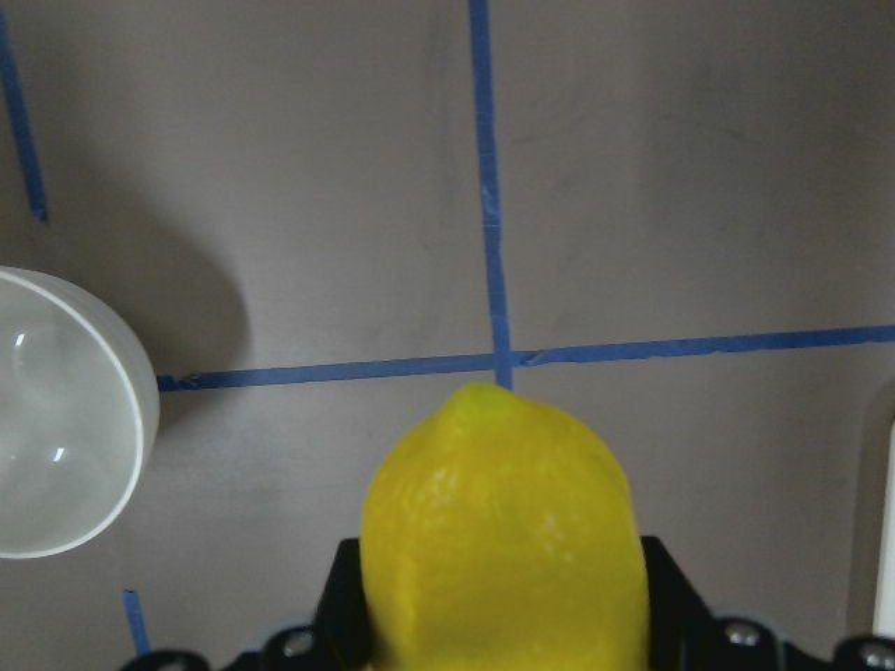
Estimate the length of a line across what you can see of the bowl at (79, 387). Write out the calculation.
Real size: about 13.0 cm
Opposite edges: (79, 288), (79, 544)
Size in the image = 544 - 288 = 256 px
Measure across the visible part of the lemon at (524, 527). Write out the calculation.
Real size: about 5.6 cm
Opposite edges: (362, 527), (635, 527)
Size in the image = 635 - 362 = 273 px
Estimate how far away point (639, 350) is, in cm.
37.0
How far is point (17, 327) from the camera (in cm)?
36.5
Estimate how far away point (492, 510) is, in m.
0.120
